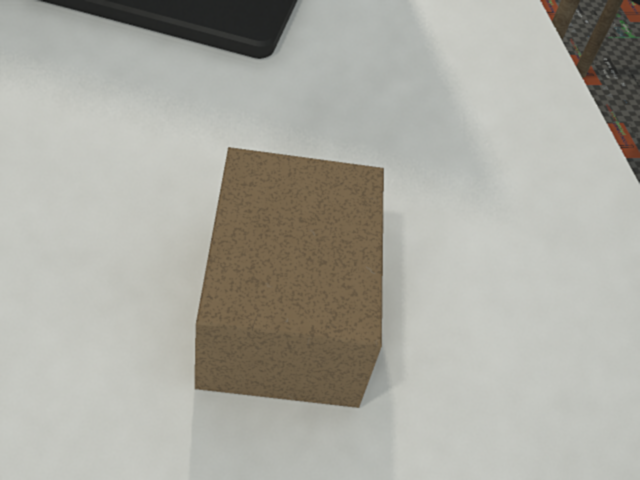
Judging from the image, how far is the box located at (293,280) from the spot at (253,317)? Around 22 mm.
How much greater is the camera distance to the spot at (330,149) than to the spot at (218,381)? Around 98 mm.
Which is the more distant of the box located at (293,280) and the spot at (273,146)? The spot at (273,146).
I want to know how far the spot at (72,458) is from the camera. Around 292 mm.
